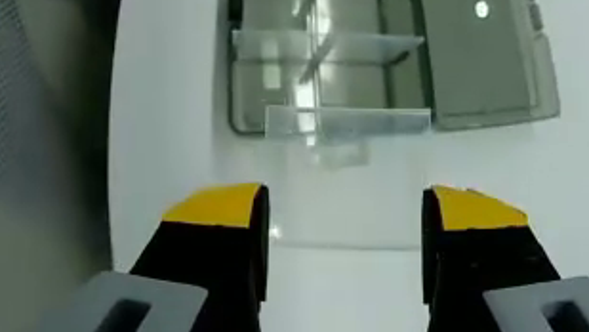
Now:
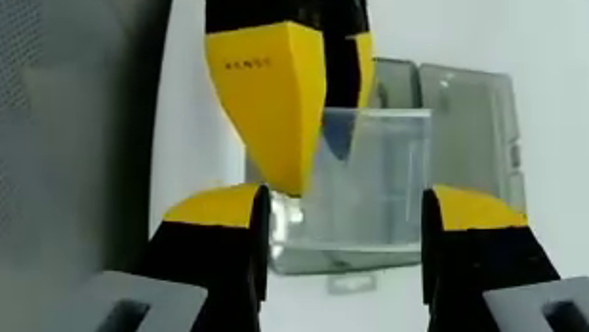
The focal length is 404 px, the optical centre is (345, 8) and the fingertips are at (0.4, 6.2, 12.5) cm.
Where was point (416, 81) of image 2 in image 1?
out of view
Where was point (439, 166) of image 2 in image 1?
[443, 21]
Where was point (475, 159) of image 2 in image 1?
[486, 14]
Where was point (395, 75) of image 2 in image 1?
out of view
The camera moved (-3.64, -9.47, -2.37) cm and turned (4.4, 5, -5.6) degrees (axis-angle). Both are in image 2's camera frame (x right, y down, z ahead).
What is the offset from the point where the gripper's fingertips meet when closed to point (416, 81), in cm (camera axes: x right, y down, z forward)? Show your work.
Same point in image 1: out of view, so can't triangulate
Depth by eye ≈ 31.5 cm
Right of the camera = (x - centre x) * depth / focal length = (416 - 345) * 31.5 / 404 = 5.5 cm
Down from the camera = (y - centre y) * depth / focal length = (81 - 8) * 31.5 / 404 = 5.7 cm
Offset = (right, down, depth) - fingertips = (5.5, 5.7, 31.5) - (0.4, 6.2, 12.5) = (5.1, -0.5, 19.0) cm
Would the fingertips close on that exact spot? no
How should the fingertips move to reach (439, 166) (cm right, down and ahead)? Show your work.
Same point in image 1: (443, 21)
Lens distortion: too large to triangulate
Depth by eye ≈ 30.7 cm
Right of the camera ≈ 7.7 cm
Down from the camera ≈ 13.0 cm
Offset = (right, down, depth) - fingertips = (7.7, 13.0, 30.7) - (0.4, 6.2, 12.5) = (7.3, 6.8, 18.2) cm
Would the fingertips close on that exact spot? no
